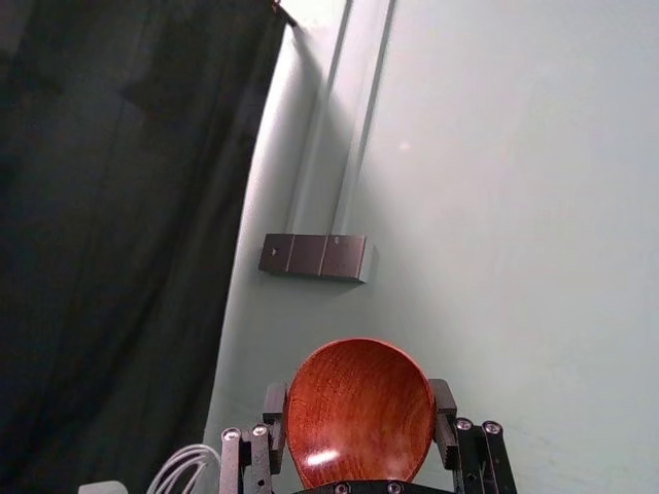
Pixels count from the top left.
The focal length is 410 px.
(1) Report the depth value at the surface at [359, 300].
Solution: 31.5 inches
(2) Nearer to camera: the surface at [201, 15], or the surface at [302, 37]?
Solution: the surface at [201, 15]
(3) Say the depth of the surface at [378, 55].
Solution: 37.2 inches
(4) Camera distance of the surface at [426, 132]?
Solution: 32.4 inches
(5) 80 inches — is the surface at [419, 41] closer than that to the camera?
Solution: yes
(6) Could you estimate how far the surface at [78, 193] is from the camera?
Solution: 29.3 inches
